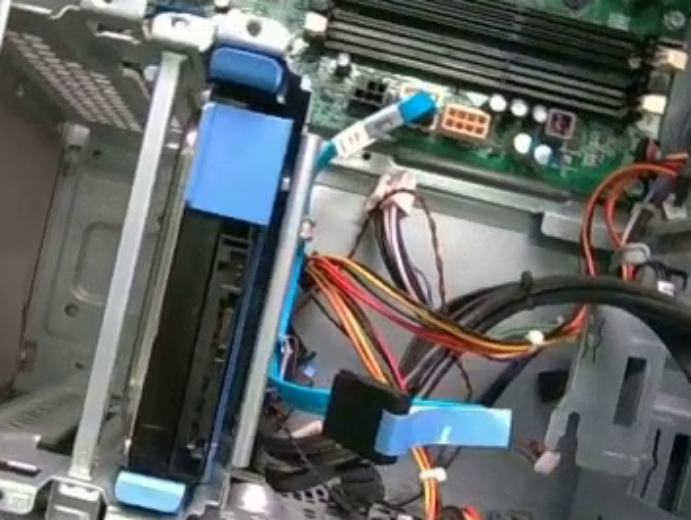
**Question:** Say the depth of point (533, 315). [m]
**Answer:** It's 0.317 m away.

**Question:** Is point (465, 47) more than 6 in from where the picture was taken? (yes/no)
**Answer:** Yes

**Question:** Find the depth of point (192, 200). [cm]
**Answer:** Close to 18.4 cm.

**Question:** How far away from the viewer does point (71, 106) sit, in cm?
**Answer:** Looks like 29.1 cm.

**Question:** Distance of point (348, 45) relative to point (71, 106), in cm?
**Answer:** It's about 11.5 cm.

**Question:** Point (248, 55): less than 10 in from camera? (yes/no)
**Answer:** Yes

